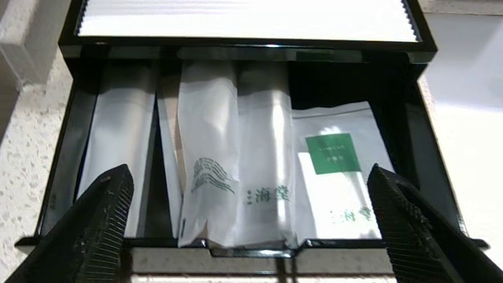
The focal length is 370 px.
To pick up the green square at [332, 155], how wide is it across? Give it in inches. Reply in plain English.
A grasp on the green square at [332, 155] requires a jaw opening of about 1.1 inches.
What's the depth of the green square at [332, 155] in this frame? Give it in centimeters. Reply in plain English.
From where the picture was taken, the green square at [332, 155] is about 22.3 centimeters away.
